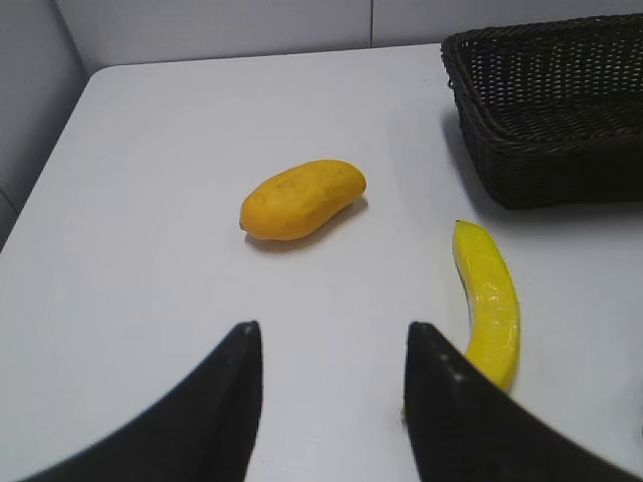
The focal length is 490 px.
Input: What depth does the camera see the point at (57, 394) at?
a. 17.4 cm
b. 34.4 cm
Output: b.
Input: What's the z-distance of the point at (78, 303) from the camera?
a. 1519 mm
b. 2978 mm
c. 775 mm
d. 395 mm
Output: d.
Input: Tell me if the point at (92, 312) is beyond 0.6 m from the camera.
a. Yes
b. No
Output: b.
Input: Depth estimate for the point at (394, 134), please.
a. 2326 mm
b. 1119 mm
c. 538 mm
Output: c.
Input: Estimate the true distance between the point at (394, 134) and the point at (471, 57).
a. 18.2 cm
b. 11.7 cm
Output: b.
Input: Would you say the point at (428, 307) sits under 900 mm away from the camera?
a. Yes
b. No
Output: a.
